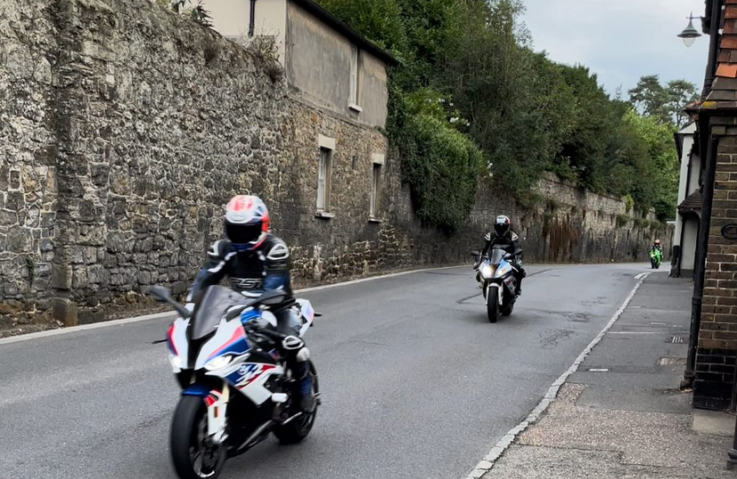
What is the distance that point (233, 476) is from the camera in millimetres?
5070

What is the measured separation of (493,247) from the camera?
14023 millimetres

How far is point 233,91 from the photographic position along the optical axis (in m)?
16.1

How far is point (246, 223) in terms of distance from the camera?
515 centimetres

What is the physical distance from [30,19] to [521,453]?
29.4 feet

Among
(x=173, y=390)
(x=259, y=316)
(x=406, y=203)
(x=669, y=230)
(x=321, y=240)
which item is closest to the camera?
(x=259, y=316)

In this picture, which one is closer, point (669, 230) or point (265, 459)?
point (265, 459)

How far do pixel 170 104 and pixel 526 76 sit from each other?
86.3 feet

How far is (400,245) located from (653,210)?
46.8 metres

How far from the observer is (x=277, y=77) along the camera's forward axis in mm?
17812

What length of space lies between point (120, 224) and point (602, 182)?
44.4m

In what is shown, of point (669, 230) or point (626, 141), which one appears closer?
point (626, 141)

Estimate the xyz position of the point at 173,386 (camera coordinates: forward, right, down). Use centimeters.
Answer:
(762, -186, 140)

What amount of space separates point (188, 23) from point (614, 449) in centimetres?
1123

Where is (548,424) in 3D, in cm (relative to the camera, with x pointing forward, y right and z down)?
(689, 155, 160)

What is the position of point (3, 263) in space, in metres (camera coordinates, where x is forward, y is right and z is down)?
(10.68, -4.87, 0.33)

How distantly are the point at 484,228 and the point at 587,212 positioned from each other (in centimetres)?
1754

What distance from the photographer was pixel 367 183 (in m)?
23.8

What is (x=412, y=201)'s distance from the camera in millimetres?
27547

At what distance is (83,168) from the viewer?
1183cm

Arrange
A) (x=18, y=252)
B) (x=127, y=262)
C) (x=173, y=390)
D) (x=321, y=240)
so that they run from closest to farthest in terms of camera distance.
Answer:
(x=173, y=390), (x=18, y=252), (x=127, y=262), (x=321, y=240)

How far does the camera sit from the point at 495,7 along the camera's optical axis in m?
40.3

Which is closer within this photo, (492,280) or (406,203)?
(492,280)
